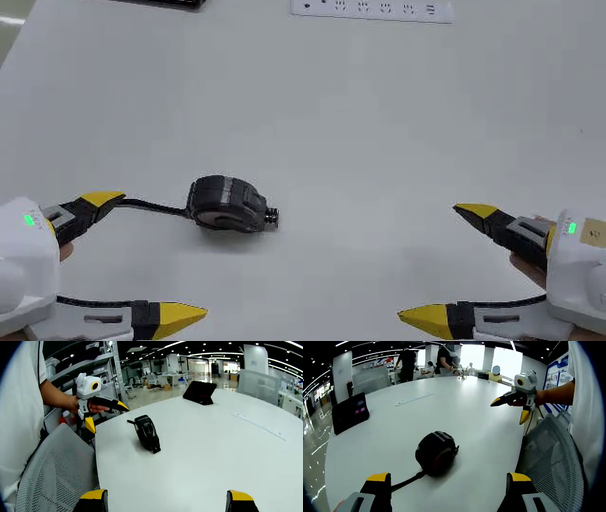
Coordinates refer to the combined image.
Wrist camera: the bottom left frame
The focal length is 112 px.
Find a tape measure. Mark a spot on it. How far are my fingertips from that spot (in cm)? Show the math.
Where the fingertips would meet: at (170, 486), depth ~ 12.5 cm
Tape measure: at (148, 434), depth ~ 30.0 cm
Forward = object depth - fingertip depth = 30.0 - 12.5 = 17.5 cm
Right of the fingertips ~ -5.5 cm
Down from the fingertips ~ -6.5 cm
Total distance = sqrt(forward**2 + right**2 + down**2) = sqrt(17.5**2 + (-5.5)**2 + (-6.5)**2) = 19.5 cm
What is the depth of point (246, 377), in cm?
80.2
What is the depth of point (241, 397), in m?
0.647
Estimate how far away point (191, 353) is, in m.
4.731
